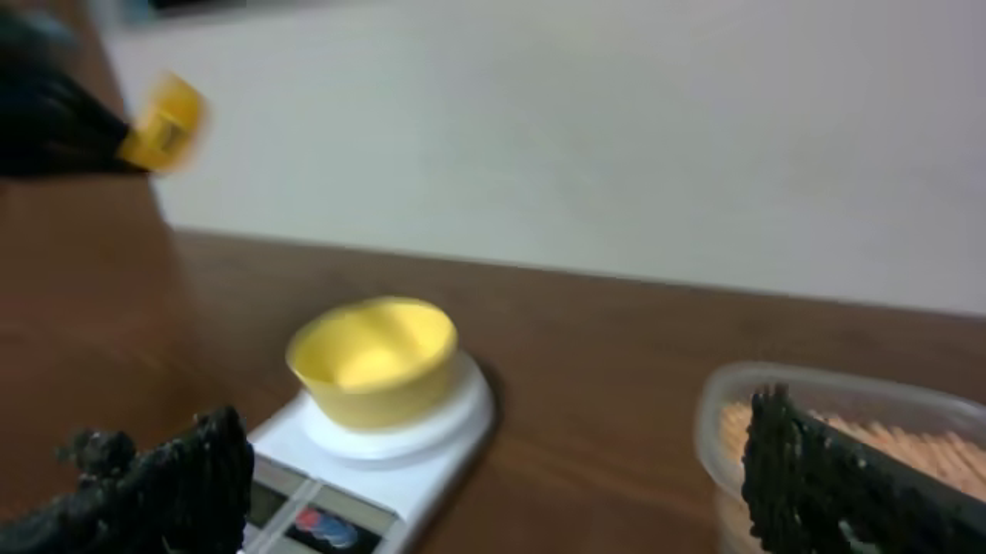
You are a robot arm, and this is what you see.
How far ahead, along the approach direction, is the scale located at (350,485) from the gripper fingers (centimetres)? Around 16.9 cm to go.
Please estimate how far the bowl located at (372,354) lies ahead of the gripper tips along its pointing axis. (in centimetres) 27.6 cm from the fingertips.
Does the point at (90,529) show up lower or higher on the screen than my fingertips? In the image, the point at (90,529) appears lower than the fingertips.
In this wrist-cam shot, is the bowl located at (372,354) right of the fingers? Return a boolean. false
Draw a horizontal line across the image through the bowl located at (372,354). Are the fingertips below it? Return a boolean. True.
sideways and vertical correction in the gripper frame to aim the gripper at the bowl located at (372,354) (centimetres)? To center the bowl located at (372,354) on the tool axis, the gripper moves 9.8 cm to the left and 16.1 cm down.
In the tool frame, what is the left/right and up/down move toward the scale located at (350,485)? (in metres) It's 0.092 m to the left and 0.193 m down in the gripper's frame.
